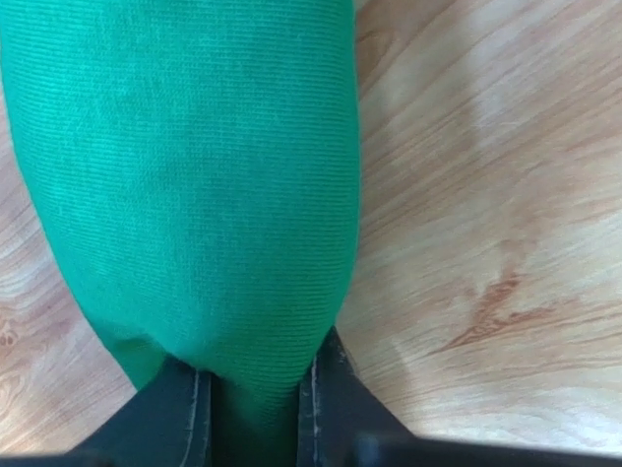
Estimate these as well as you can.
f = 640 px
* **nearer item, the rounded green roll at [183, 154] vs pixel [520, 206]:** the rounded green roll at [183, 154]
* **straight-line distance the rounded green roll at [183, 154] to pixel [590, 98]:** 3.0 inches
* **pixel [405, 42] camera range:** 5.3 inches
